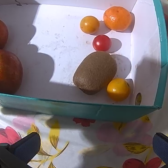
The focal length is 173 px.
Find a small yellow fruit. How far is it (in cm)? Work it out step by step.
Position in the image: (117, 89)
Endpoints: (111, 80), (125, 99)
Apparent size = √((125 − 111)² + (99 − 80)²) = 24 px
True size ≈ 3.3 cm
Depth = focal length × true size ÷ apparent size = 173 × 3.3 ÷ 24 = 23.8 cm
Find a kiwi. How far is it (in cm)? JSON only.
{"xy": [94, 72], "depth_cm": 23.1}
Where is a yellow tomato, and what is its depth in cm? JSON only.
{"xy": [89, 24], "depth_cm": 26.2}
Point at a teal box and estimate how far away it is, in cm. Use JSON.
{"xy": [52, 103], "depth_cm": 15.5}
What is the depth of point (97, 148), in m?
0.238
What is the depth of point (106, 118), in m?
0.224
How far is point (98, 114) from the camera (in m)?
0.200
